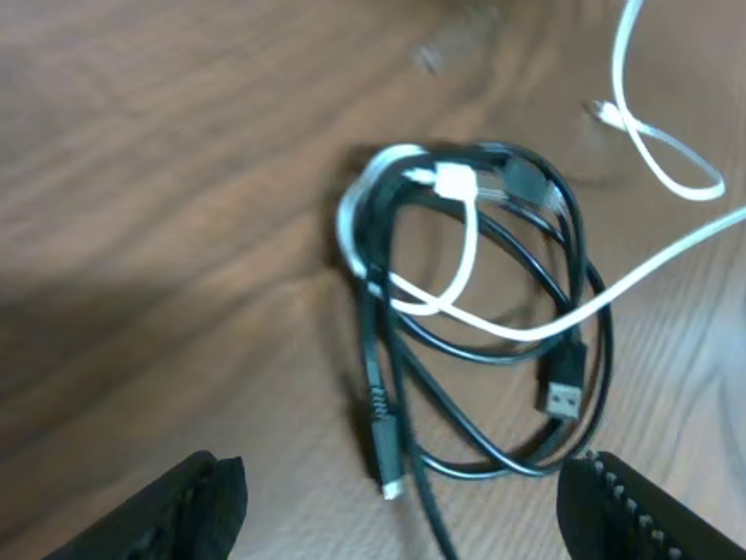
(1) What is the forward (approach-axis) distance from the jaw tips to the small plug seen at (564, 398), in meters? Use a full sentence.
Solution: The gripper's remaining advance to be level with the small plug seen at (564, 398) is 0.110 meters.
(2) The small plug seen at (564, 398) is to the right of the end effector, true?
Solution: yes
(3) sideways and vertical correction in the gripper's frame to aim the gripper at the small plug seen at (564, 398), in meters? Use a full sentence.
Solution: In the tool frame, pointing the fingers straight at the small plug seen at (564, 398) calls for a shift of 0.064 meters to the right and 0.066 meters down.
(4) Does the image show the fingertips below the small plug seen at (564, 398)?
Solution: Yes.
